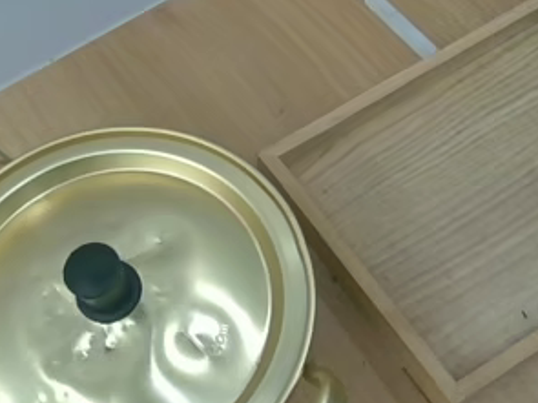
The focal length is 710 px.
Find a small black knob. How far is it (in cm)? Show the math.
Pixel: (103, 279)
Edge pixels: (71, 253), (130, 312)
Size in pixels = √((130 - 71)² + (312 - 253)²) = 83 px
Real size ≈ 3.4 cm
Distance from the camera = focal length × real size / size in pixels = 710 × 3.4 / 83 = 29.1 cm
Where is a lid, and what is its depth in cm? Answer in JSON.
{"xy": [166, 329], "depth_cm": 28.4}
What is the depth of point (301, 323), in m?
0.281
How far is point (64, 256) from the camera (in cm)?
30.4
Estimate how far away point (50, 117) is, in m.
0.430
